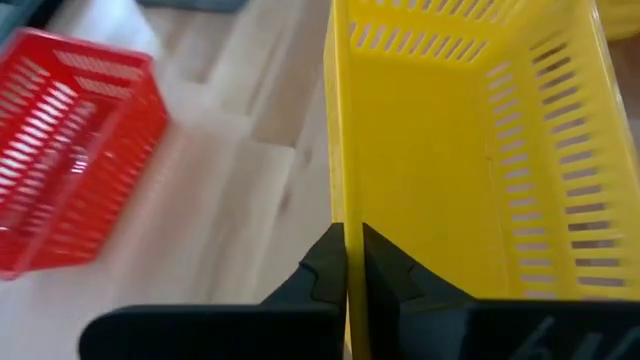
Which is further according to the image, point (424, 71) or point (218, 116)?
point (218, 116)

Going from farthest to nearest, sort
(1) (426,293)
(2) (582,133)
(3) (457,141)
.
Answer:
1. (3) (457,141)
2. (2) (582,133)
3. (1) (426,293)

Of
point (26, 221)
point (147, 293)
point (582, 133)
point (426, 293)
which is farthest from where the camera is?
point (26, 221)

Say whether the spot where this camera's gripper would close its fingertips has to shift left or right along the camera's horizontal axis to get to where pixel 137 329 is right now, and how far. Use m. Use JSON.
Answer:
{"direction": "left", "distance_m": 0.030}

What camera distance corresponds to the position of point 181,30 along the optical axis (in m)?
0.31

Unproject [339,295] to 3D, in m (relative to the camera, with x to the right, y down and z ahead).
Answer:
(0.003, 0.021, 0.061)

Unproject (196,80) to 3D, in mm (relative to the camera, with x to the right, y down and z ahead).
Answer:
(-110, -90, 282)

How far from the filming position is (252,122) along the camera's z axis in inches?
10.27

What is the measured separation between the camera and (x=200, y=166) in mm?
250

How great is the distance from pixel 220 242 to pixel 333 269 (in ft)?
0.57

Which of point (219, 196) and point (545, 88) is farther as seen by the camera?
point (219, 196)

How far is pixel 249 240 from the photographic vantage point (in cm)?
22.5

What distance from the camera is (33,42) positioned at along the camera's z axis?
232mm

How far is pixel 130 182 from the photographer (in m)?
0.24

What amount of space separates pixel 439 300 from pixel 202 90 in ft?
0.89

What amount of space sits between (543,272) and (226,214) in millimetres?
195

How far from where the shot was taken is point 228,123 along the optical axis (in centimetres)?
26.2

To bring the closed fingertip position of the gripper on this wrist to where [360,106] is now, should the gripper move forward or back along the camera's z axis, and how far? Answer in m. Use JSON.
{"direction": "forward", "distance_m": 0.070}

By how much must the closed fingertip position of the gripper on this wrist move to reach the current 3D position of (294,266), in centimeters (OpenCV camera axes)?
(-2.9, 3.7, 10.7)

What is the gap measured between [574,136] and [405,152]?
0.261ft

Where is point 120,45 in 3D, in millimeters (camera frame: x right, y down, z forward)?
(-192, -131, 305)

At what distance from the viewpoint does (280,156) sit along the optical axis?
247 mm

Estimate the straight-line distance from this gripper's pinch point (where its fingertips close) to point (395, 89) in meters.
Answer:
0.11

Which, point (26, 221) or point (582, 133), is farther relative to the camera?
point (26, 221)

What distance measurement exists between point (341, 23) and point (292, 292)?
9.4 centimetres

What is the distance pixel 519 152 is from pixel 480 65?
0.201ft

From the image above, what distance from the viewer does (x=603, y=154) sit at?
0.468 ft
